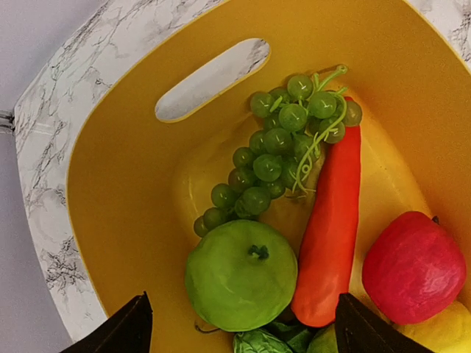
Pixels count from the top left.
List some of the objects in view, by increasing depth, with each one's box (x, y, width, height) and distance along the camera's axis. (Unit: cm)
- red apple: [362, 212, 105, 113]; 11.3 cm
- green apple: [185, 220, 112, 112]; 13.1 cm
- green grape bunch: [194, 65, 169, 173]; 15.0 cm
- red carrot: [291, 126, 70, 201]; 15.3 cm
- yellow plastic basket: [68, 0, 403, 353]; 17.0 cm

